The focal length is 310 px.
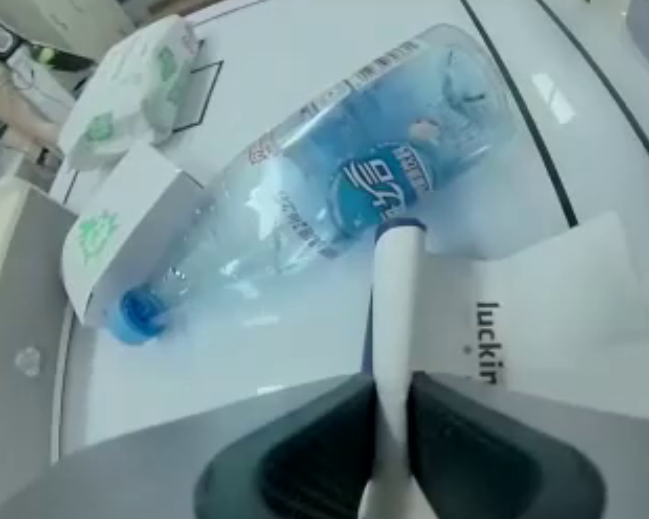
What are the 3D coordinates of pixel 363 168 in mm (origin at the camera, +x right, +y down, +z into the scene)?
(14, -35, 118)

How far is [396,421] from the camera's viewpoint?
0.102 metres

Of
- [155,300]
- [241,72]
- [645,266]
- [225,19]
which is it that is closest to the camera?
[645,266]

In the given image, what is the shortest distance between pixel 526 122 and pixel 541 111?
1.6 cm

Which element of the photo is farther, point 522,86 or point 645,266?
point 522,86

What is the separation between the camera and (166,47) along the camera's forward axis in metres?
0.254

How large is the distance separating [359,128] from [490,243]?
0.290ft

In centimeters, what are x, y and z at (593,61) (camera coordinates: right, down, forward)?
(20.0, -14.7, 15.8)

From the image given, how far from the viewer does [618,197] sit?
0.411 ft

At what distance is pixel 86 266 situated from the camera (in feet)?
0.583

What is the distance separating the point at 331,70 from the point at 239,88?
0.285ft

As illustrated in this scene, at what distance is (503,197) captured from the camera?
15.1 cm

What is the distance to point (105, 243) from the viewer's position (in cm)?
17.8

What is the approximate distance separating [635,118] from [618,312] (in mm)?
136

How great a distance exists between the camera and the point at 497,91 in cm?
11.2

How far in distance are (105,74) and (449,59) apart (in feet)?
1.018

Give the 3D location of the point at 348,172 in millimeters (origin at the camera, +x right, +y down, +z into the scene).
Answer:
(9, -33, 119)

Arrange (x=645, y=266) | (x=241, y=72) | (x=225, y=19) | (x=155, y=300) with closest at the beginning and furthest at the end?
(x=645, y=266)
(x=155, y=300)
(x=241, y=72)
(x=225, y=19)

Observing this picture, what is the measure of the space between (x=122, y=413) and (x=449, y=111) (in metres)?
0.245

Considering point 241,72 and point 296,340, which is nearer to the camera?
point 296,340

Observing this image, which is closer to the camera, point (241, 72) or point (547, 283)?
point (547, 283)

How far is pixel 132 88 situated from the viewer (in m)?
0.226

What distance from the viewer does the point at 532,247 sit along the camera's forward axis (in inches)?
5.34
